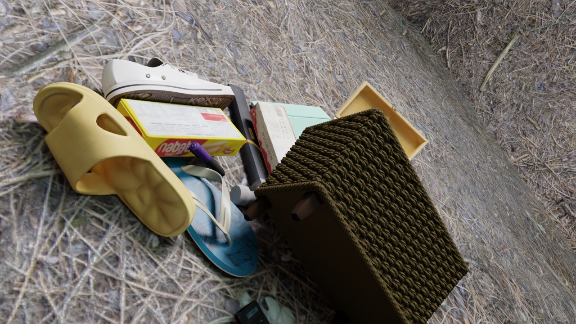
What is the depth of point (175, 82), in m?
0.677
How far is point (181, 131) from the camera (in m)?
0.652
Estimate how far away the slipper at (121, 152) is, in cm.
54.0
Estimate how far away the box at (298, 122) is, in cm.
94.1
